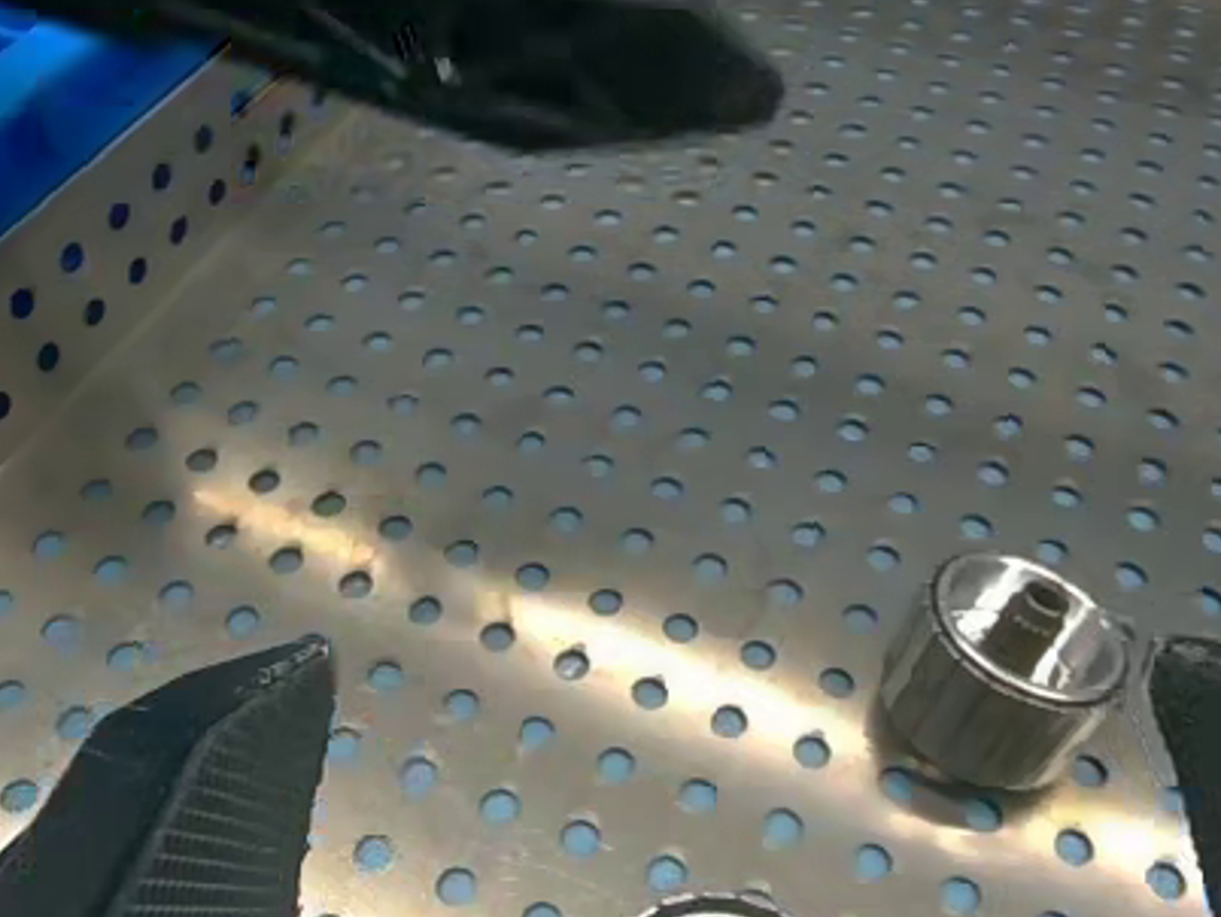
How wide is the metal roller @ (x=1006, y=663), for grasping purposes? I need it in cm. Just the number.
3.5
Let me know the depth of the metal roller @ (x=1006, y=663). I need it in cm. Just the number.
20.2
